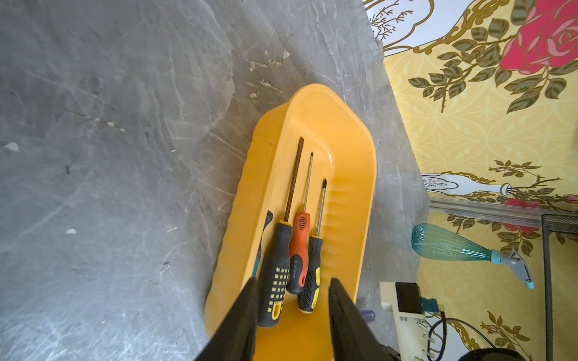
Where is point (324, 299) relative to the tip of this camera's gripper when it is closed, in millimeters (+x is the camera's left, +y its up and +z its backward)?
(-42, -92, -152)

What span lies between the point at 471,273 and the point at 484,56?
0.615 m

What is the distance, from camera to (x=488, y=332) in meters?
0.569

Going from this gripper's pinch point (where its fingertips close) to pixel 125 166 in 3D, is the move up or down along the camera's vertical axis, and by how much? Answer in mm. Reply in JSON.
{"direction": "up", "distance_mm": 56}

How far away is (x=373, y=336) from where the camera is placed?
6.3 centimetres

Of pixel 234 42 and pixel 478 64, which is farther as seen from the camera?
pixel 478 64

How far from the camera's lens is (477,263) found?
650 millimetres

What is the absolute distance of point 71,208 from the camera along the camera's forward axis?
0.396ft

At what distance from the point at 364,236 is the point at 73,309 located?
25.5 cm

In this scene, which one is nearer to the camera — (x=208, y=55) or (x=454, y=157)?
(x=208, y=55)

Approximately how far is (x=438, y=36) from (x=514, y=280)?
681 millimetres

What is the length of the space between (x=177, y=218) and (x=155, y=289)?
0.168 feet

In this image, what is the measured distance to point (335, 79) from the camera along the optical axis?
304 millimetres

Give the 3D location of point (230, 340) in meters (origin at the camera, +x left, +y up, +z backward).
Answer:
(0.018, -0.047, -0.061)

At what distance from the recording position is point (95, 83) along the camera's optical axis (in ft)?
0.412

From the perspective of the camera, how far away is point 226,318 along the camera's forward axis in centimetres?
6.9

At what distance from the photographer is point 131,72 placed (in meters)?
0.138

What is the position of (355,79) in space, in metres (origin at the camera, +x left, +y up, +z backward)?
(-0.111, 0.153, -0.345)

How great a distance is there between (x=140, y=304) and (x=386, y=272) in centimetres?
49.0

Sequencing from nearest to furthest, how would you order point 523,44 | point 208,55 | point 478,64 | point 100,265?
point 100,265 → point 208,55 → point 523,44 → point 478,64

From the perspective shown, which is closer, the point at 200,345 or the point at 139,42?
the point at 139,42

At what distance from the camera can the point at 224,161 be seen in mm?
187

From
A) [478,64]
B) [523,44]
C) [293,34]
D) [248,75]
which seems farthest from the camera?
[478,64]

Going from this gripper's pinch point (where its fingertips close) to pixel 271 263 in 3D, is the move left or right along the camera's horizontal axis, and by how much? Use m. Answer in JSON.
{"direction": "left", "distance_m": 0.020}

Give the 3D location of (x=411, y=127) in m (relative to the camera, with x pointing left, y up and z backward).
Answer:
(-0.335, 0.126, -0.563)

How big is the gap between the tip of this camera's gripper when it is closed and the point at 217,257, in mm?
115

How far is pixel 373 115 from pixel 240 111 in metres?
0.298
